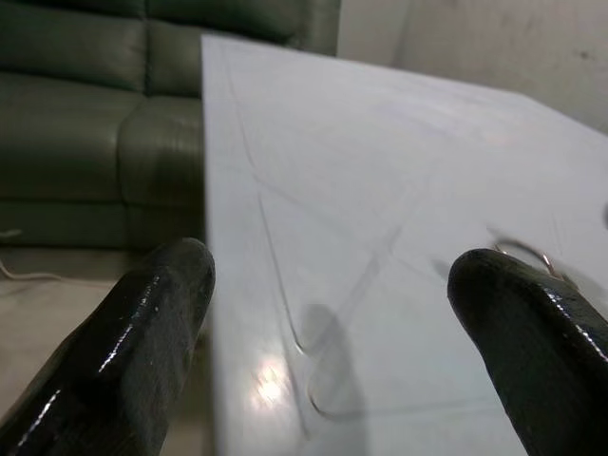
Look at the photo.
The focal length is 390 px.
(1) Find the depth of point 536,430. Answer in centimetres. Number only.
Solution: 7.1
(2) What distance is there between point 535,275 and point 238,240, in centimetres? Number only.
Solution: 15.5
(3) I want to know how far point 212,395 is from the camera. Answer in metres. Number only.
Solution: 0.138
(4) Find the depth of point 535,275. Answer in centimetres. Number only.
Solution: 7.8
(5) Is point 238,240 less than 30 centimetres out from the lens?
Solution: yes
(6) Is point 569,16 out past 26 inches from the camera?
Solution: yes
